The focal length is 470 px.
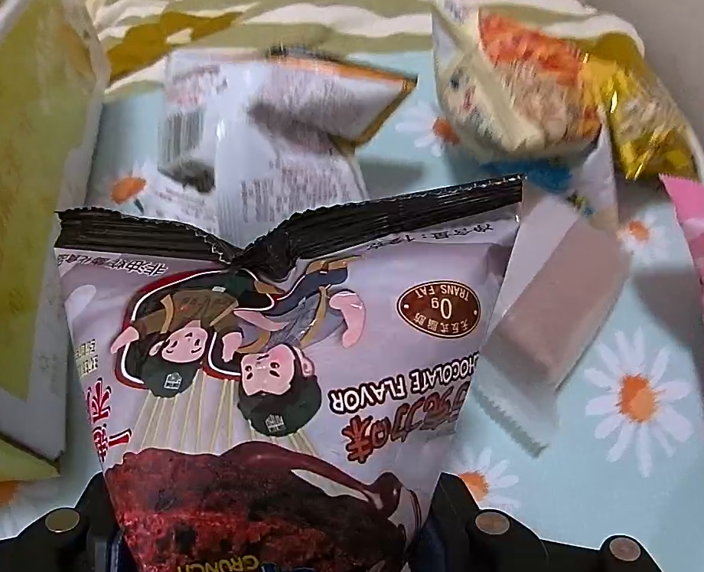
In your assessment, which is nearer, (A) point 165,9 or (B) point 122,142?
(B) point 122,142

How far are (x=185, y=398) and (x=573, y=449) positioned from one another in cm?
15.6

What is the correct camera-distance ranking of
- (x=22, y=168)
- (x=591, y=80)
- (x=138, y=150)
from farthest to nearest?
(x=138, y=150), (x=591, y=80), (x=22, y=168)

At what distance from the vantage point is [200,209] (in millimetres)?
170

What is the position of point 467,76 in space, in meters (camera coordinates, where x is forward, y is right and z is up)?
(0.191, 0.053, 0.092)

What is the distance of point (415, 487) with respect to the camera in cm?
7.6

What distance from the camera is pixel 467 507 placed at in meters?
0.084

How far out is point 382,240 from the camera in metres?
0.087

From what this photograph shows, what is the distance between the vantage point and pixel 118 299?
0.081 m

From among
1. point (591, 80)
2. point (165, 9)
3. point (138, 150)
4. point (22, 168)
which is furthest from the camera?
point (165, 9)

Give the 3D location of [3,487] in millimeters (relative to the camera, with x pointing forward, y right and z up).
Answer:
(146, -145, -85)

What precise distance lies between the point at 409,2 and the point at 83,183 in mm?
709

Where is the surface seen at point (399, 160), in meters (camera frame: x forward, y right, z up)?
(0.244, 0.026, 0.066)

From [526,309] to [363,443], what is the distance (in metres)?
0.109

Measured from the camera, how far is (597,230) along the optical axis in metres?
0.184

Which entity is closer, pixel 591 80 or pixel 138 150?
pixel 591 80

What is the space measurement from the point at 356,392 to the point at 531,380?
10.9 centimetres

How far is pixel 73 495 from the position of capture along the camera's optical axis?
0.148 m

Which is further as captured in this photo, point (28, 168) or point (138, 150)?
point (138, 150)

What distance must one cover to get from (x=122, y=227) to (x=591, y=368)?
18.3cm

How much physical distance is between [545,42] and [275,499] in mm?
214

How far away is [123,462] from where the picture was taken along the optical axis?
0.216 feet

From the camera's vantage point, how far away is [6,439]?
0.116 meters
